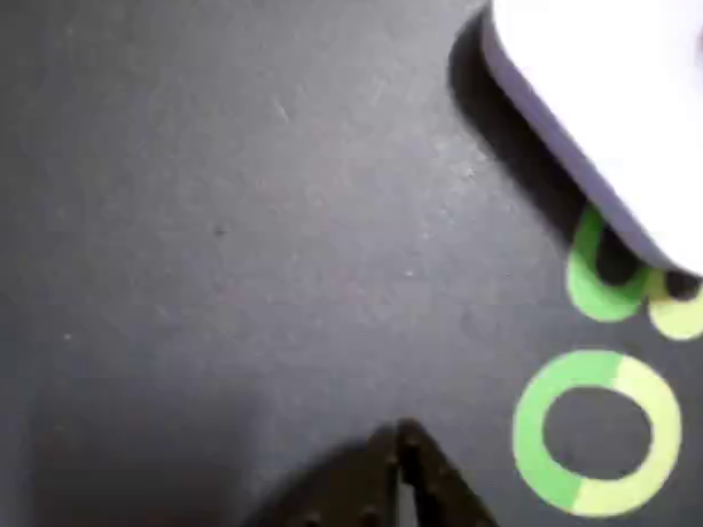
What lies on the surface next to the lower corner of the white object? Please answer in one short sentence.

Green and yellow-green curved markings lie next to the lower corner of the white object.

Distance of pixel (513, 272) from the lens? I need it in centimeters. A rough figure will do.

9cm.

What distance separates pixel (333, 44) from pixel (554, 229)? I need it in centimeters. A rough figure will do.

6cm.

How far is the spot seen at (606, 92) to pixel (229, 291)? I need it in centimeters. A rough figure will do.

9cm.

Please compute the straight-line distance between pixel (513, 272) and pixel (108, 92). I need it in centimeters. A rough figure will do.

9cm.

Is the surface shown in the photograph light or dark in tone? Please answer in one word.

Dark

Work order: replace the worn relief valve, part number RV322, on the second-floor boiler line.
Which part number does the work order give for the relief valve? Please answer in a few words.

Part number RV322

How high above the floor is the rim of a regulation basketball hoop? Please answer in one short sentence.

The rim of a regulation basketball hoop is 10 feet, or about 3.05 metres, above the floor.

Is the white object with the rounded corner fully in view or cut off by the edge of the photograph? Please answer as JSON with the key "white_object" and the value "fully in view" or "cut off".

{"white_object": "cut off"}

